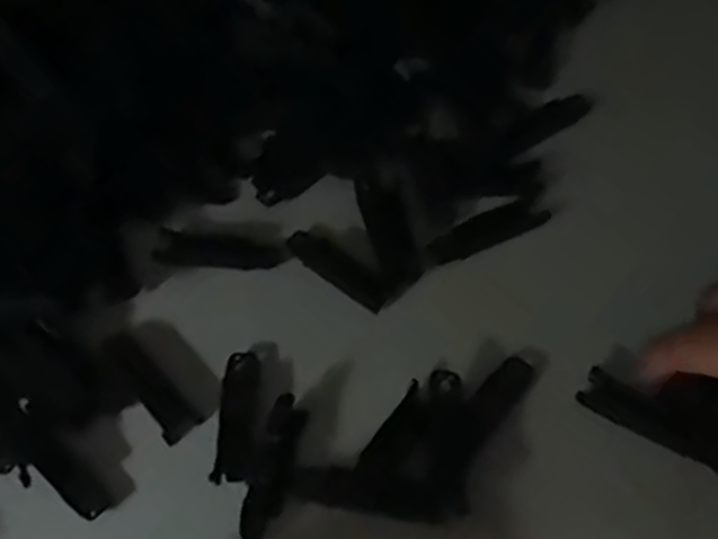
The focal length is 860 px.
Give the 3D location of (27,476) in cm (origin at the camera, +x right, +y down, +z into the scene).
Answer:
(-14.3, 8.9, 36.8)

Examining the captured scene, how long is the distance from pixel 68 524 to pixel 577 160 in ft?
1.015

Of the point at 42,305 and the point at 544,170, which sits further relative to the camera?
the point at 544,170

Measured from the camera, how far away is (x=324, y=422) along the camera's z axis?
1.260ft

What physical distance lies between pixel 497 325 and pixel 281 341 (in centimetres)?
10.4

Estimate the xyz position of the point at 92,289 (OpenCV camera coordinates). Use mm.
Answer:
(-134, 10, 430)

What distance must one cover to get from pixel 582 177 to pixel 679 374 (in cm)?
16.1

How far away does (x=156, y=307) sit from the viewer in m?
0.431

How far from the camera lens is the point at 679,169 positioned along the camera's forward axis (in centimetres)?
63.9

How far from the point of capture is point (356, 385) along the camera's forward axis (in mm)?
395

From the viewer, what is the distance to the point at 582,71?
1.677 ft

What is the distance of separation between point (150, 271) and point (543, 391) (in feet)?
0.672

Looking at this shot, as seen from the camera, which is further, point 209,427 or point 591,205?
point 591,205

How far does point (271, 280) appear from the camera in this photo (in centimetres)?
43.6

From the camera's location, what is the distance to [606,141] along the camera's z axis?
0.471 meters

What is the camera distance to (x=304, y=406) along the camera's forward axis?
1.284ft

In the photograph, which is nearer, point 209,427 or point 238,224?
point 209,427

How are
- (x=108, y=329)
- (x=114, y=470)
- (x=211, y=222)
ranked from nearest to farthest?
(x=114, y=470) < (x=108, y=329) < (x=211, y=222)

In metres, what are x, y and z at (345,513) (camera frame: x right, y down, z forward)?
(-0.006, 0.102, 0.362)

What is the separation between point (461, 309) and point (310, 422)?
92 millimetres

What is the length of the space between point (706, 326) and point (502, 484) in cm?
10.5

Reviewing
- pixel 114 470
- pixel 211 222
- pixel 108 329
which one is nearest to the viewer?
pixel 114 470

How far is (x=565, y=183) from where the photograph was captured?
1.495 feet
